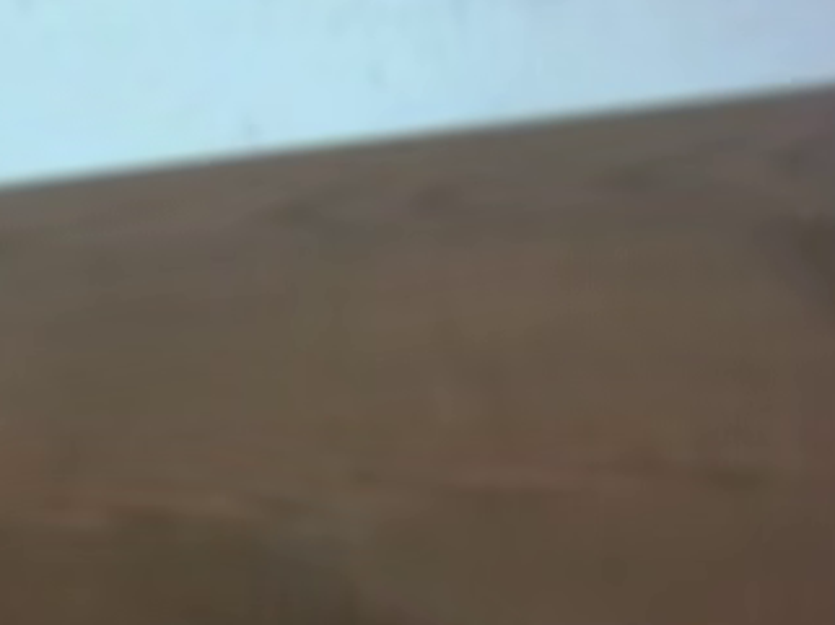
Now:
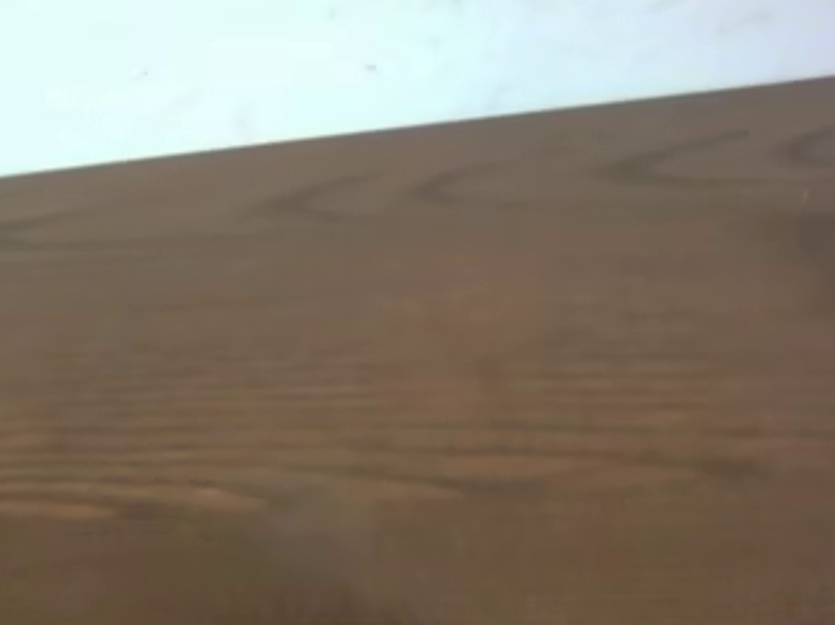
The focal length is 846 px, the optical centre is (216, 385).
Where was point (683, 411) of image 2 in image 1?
[683, 417]
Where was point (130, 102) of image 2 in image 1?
[135, 109]
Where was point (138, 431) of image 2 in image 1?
[143, 436]
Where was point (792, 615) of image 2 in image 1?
[790, 620]
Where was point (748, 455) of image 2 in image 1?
[747, 461]
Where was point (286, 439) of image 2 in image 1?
[289, 444]
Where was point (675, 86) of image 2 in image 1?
[677, 95]
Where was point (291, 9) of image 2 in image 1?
[295, 17]
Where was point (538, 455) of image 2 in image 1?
[539, 460]
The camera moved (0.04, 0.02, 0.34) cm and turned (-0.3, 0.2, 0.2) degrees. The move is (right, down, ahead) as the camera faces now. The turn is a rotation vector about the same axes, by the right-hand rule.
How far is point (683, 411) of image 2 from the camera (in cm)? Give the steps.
In image 1: (683, 417)
Lens distortion: small
With the camera's turn undone = (683, 417) rotated by (0.3, -0.2, -0.2) degrees = (679, 411)
Parallax in x = 679 - 683 = -4 px, too small to triangulate
Depth: about 33.1 cm
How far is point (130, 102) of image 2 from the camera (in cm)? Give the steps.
In image 1: (135, 109)
Lens distortion: small
With the camera's turn undone = (135, 109) rotated by (0.3, -0.2, -0.2) degrees = (131, 104)
Parallax in y = 104 - 102 = 2 px, too small to triangulate
Depth: about 59.0 cm
